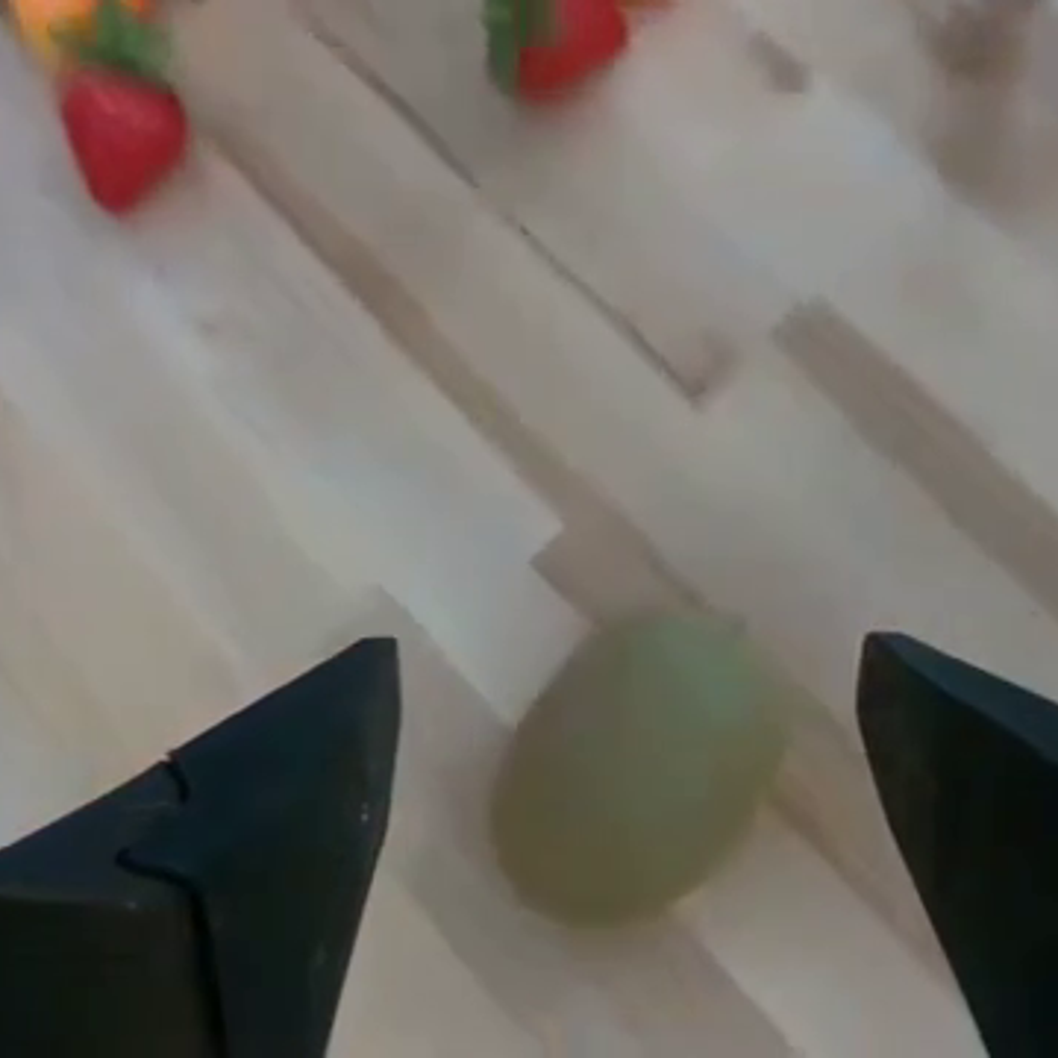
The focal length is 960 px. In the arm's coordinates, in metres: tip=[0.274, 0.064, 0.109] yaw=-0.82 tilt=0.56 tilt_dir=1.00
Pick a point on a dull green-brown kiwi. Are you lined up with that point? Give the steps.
Dull green-brown kiwi: at (636, 762)
Going straight down, the gripper lands at: (680, 693)
Gap right in the picture ≈ -0.009 m
Gap up in the picture ≈ -0.014 m
Picture right, in the arm's axes = (cos(yaw), sin(yaw)) = (cos(-0.82), sin(-0.82)) = (0.682, -0.731)
Picture up, in the arm's axes = (-sin(yaw), cos(yaw)) = (0.731, 0.682)
Move = gap right · picture right + gap up · picture up = -0.009 · (0.682, -0.731) + (-0.014) · (0.731, 0.682) = (-0.016, -0.003) m
Target = tip + move = (0.274, 0.064) + (-0.016, -0.003) = (0.258, 0.061) m
Length of the move = √((-0.016)² + (-0.003)²) = 0.016 m
Lined up (within 0.02 m)? 0.016 < 0.02, so yes
